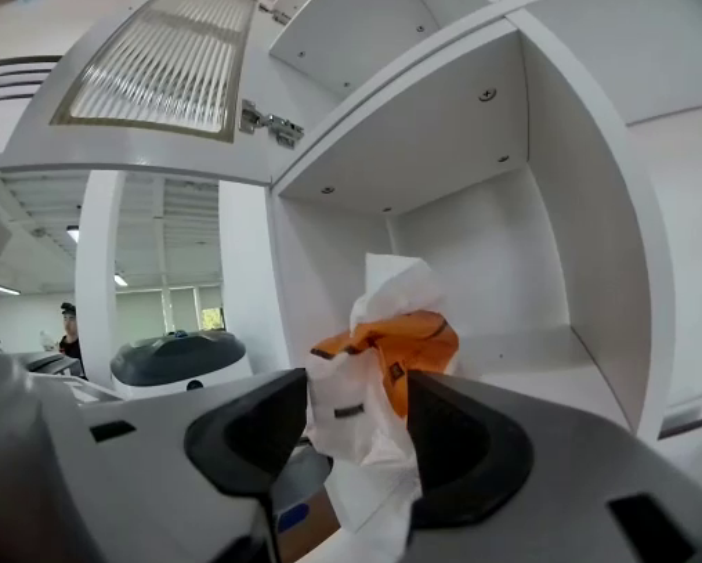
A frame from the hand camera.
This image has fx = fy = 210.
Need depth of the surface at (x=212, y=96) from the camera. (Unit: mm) I'd say 175 mm.
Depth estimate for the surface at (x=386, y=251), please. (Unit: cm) Looks like 35.9 cm.
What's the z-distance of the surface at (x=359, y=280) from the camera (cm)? The depth is 29.4 cm.
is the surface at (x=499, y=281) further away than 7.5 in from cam yes
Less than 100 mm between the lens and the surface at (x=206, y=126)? no
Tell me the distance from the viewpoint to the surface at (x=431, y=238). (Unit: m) Around 0.342 m.
